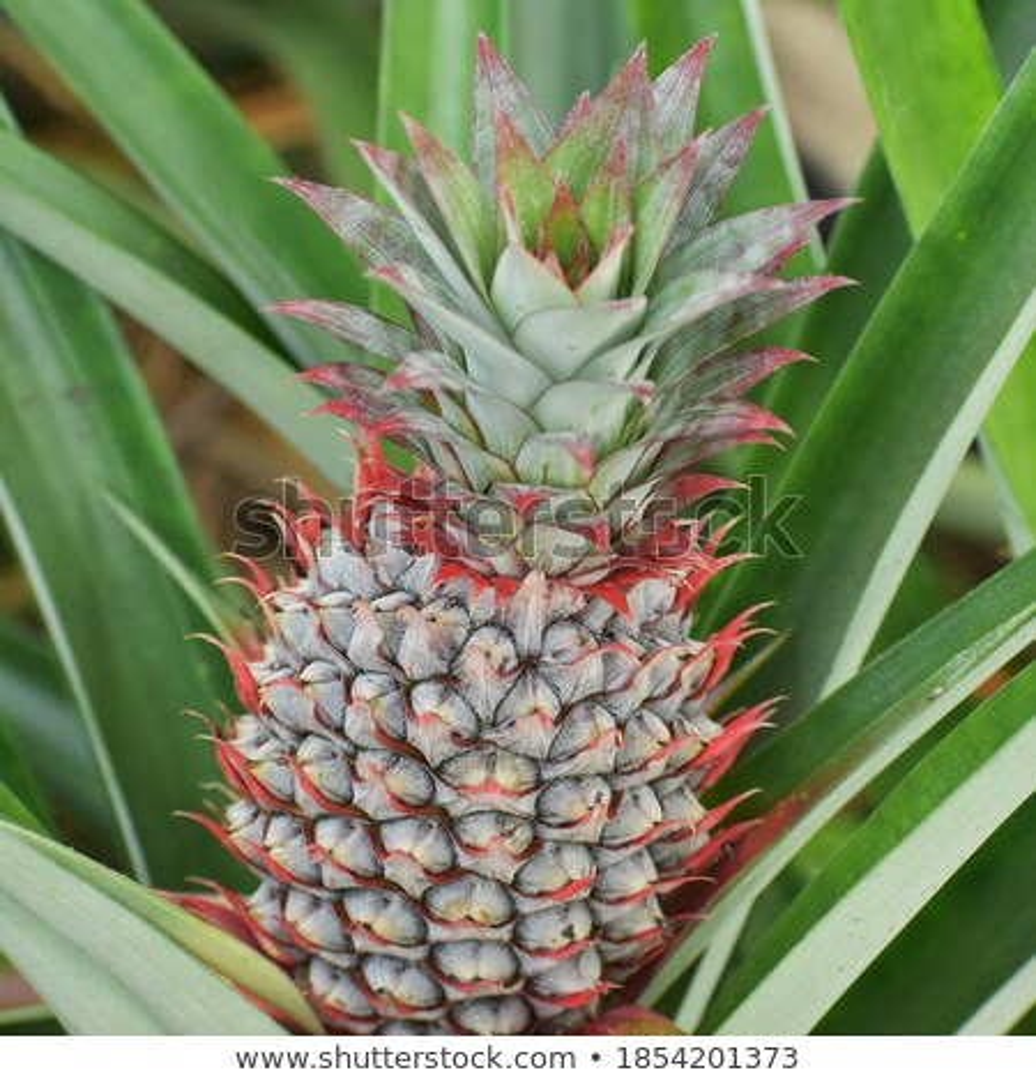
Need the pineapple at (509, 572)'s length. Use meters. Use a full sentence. In the real world, the longest dimension of the pineapple at (509, 572) is about 0.224 meters.
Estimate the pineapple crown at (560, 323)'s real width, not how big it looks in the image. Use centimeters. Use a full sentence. The real width of the pineapple crown at (560, 323) is roughly 12.5 centimeters.
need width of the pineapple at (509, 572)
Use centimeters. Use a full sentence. Side to side, the width of the pineapple at (509, 572) is about 10.5 centimeters.
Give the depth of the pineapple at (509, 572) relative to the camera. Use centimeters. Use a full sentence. Along the camera's viewing axis, the pineapple at (509, 572) is 49.1 centimeters out.
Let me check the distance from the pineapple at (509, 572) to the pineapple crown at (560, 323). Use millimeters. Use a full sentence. Taking depth into account, the pineapple at (509, 572) and the pineapple crown at (560, 323) are 64 millimeters apart.
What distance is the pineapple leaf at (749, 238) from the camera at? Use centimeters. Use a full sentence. Measured from the camera, the pineapple leaf at (749, 238) is 46.7 centimeters away.
